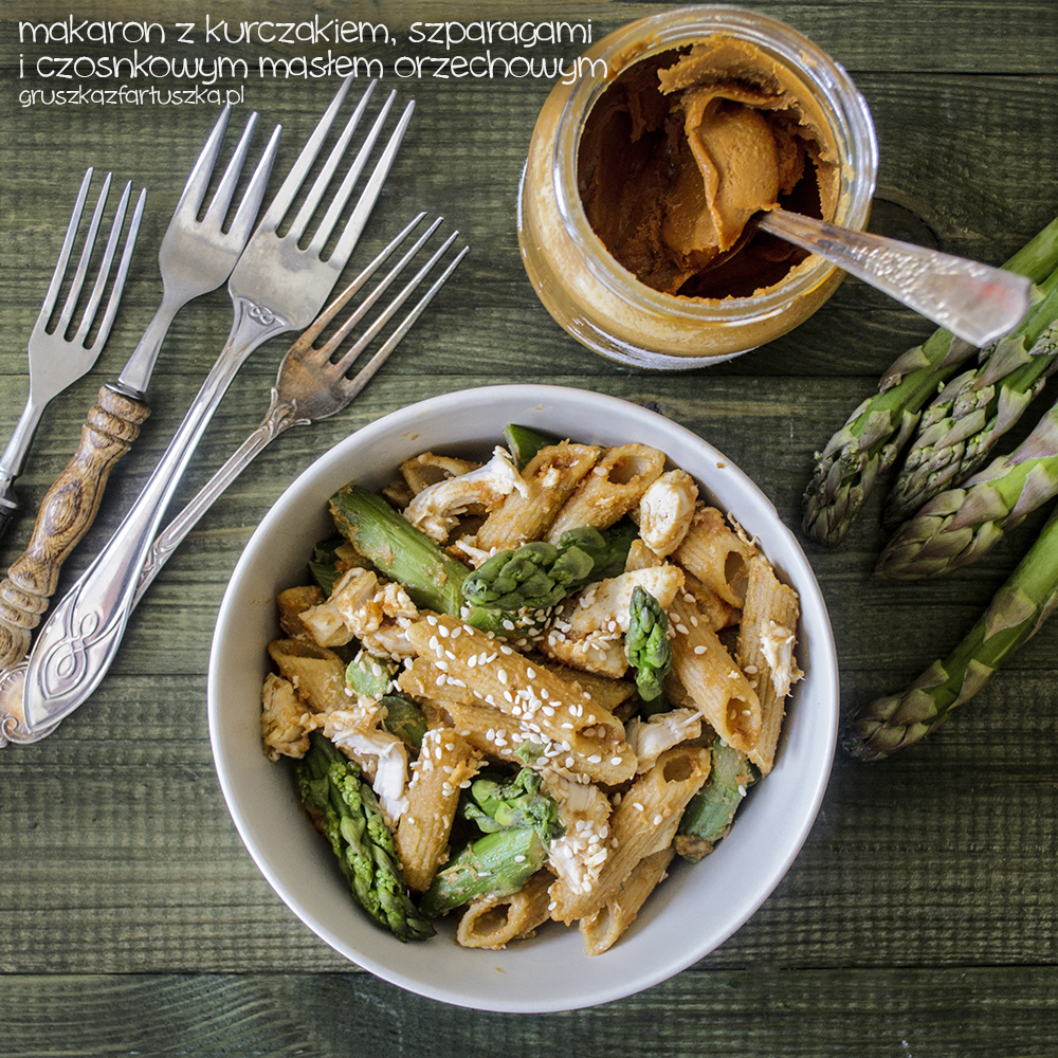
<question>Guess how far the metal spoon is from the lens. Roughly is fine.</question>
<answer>32 cm</answer>
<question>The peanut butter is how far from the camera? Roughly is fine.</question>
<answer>36 cm</answer>
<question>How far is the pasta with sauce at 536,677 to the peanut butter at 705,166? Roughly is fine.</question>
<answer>14 cm</answer>
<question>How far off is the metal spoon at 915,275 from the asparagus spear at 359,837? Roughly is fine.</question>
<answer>20 cm</answer>
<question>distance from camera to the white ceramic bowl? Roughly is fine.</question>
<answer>38 cm</answer>
